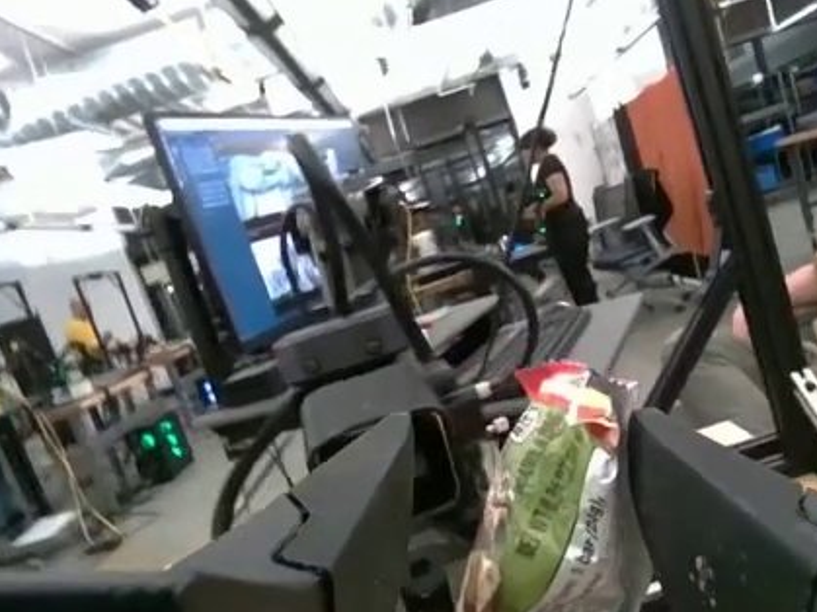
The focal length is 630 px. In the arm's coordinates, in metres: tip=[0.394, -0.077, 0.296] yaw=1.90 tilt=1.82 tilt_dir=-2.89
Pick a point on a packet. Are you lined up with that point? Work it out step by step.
Packet: at (558, 570)
Going straight down, the gripper lands at: (516, 430)
Error right in the picture ≈ 0.000 m
Error up in the picture ≈ -0.014 m
Picture right, in the arm's axes = (cos(yaw), sin(yaw)) = (cos(1.90), sin(1.90)) = (-0.323, 0.946)
Picture up, in the arm's axes = (-sin(yaw), cos(yaw)) = (-0.946, -0.323)
Move = error right × picture right + error up × picture up = 0.000 × (-0.323, 0.946) + (-0.014) × (-0.946, -0.323) = (0.013, 0.005) m
New position = tip + move = (0.394, -0.077) + (0.013, 0.005) = (0.407, -0.072) m
Distance to move = √(0.013² + 0.005²) = 0.014 m
Lined up (within 0.02 m)? 0.014 < 0.02, so yes
